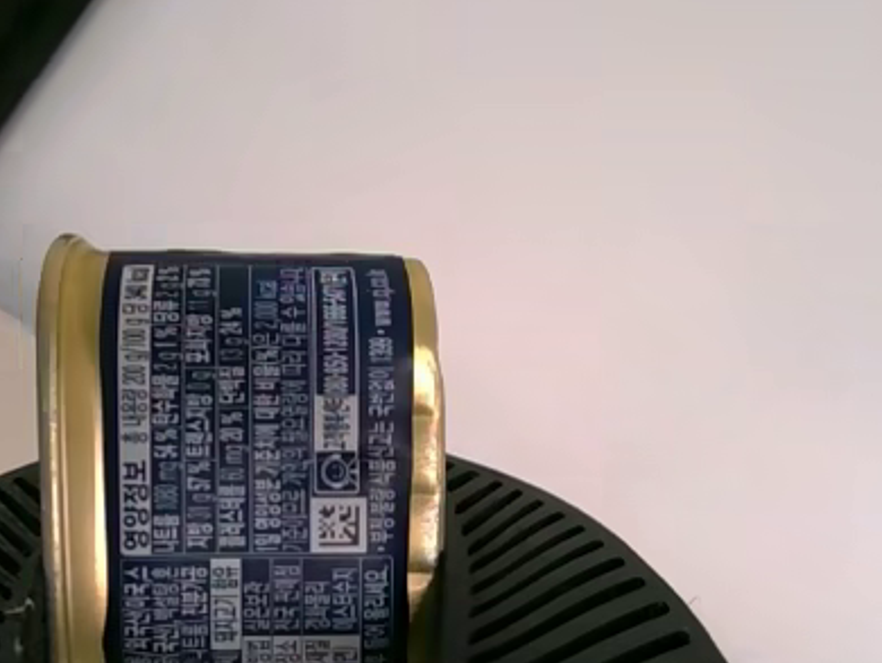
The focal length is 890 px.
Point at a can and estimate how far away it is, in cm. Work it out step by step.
Pixel: (256, 433)
Opposite edges: (48, 591), (430, 582)
Apparent size = √((430 - 48)² + (591 - 582)²) = 382 px
True size ≈ 4.5 cm
Distance from the camera = focal length · true size / apparent size = 890 · 4.5 / 382 = 10.5 cm
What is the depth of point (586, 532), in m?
0.110
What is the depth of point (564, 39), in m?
0.420
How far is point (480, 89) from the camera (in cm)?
44.0
